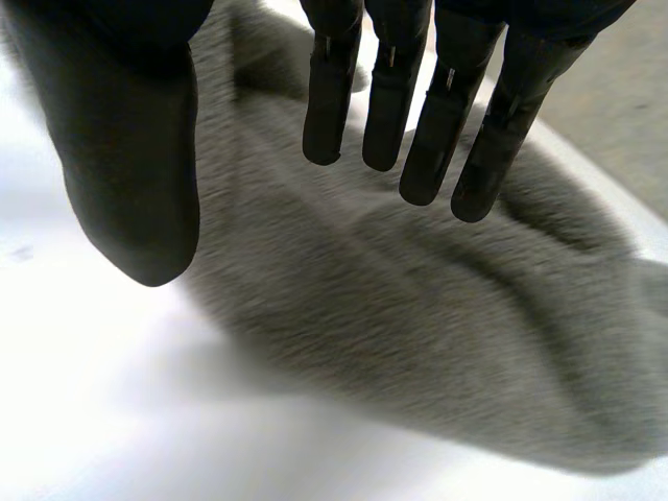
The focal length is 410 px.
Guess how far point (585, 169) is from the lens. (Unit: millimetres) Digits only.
627
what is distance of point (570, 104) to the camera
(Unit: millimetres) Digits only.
703
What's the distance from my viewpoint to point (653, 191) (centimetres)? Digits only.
59.4
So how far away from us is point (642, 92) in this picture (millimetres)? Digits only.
611
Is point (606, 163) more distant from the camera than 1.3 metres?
no
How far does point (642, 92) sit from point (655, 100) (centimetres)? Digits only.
2.5
